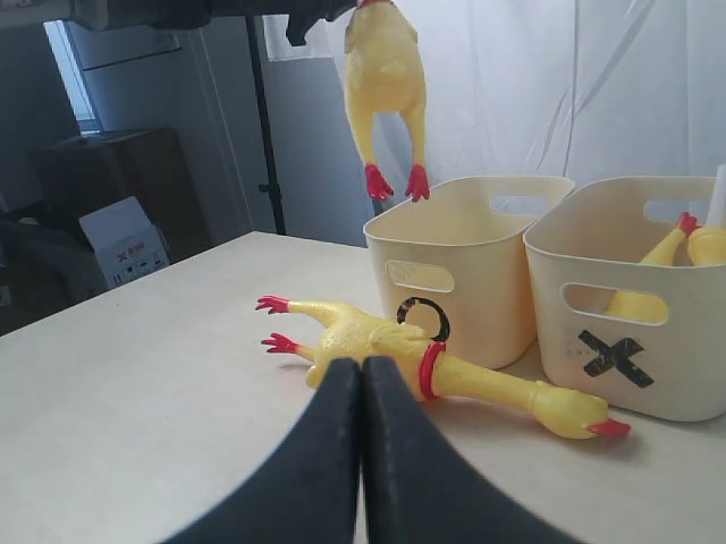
Operator: i need the depth for pixel column 34, row 483
A rough figure will do.
Robot: Approx. 52 centimeters.
Operator: Say the depth of pixel column 501, row 245. A rough figure will do.
Robot: Approx. 50 centimeters.
Operator: i need the depth for pixel column 144, row 44
A rough figure will do.
Robot: Approx. 207 centimeters.
Operator: Depth of pixel column 401, row 424 from the viewer? A rough figure will do.
Robot: Approx. 9 centimeters.
